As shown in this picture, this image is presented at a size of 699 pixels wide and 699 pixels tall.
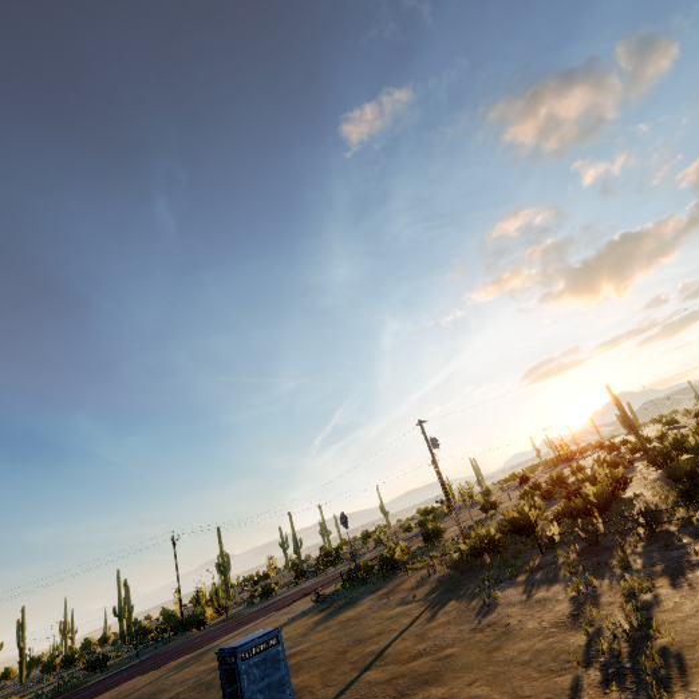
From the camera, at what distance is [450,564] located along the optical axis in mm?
24445

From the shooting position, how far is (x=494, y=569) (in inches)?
833

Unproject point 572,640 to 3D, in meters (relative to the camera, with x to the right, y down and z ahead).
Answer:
(5.42, 6.99, 10.69)

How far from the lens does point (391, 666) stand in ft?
45.0

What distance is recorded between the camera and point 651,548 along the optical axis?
15.5 m

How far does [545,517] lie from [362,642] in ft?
44.7

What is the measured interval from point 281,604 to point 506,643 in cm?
2771

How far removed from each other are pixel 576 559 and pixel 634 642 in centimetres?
928

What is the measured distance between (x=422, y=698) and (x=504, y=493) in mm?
67306

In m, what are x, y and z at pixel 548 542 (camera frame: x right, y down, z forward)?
(9.42, 9.04, 20.52)

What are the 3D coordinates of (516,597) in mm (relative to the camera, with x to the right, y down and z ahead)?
(5960, 8747, 15647)

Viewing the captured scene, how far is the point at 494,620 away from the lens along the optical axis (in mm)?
14171

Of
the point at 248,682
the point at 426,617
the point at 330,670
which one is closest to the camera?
the point at 248,682

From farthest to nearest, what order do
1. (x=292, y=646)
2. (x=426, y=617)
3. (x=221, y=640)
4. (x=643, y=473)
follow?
(x=643, y=473) > (x=221, y=640) > (x=292, y=646) > (x=426, y=617)

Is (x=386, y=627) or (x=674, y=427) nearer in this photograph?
(x=386, y=627)

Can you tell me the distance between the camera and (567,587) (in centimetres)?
1477

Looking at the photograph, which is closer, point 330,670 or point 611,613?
point 611,613

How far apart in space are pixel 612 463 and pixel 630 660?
39.7m

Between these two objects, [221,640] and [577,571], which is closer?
[577,571]

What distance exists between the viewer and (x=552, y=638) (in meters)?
11.3

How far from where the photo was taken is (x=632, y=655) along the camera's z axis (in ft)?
29.4

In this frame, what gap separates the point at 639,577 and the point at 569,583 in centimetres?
201

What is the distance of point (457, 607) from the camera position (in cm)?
1719
